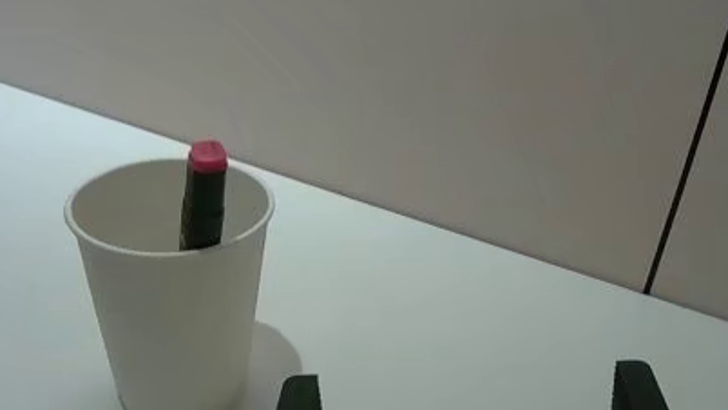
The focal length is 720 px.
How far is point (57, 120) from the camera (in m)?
0.61
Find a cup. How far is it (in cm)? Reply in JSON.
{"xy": [174, 289], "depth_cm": 29.6}
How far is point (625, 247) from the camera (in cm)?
49.2
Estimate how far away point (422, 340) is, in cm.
43.2
